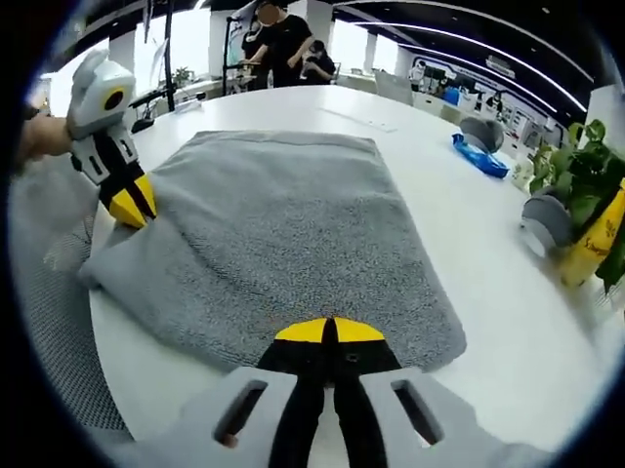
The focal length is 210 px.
Which sits in front relative to the camera, the point at [386, 303] or the point at [324, 151]?
A) the point at [386, 303] B) the point at [324, 151]
A
How far are the point at [193, 292] and the point at [416, 366] from each other?
A) 15.5 cm B) 7.5 cm
A
Range to the point at [227, 195]?
A) 30.6 cm B) 19.5 cm
B
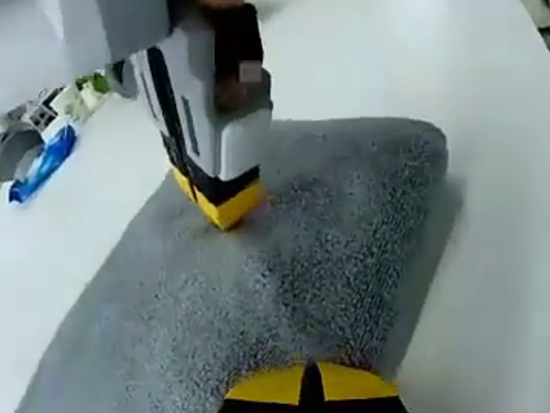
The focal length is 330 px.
Which sits in front relative to the camera, the point at [232, 288] or the point at [166, 180]?
A) the point at [232, 288] B) the point at [166, 180]
A
How far are the point at [81, 161] and the point at [166, 180] from each other?
A) 30.8 cm B) 16.4 cm
A
Range to the point at [428, 10]?
A) 54.9 cm B) 16.7 cm C) 30.3 cm
C
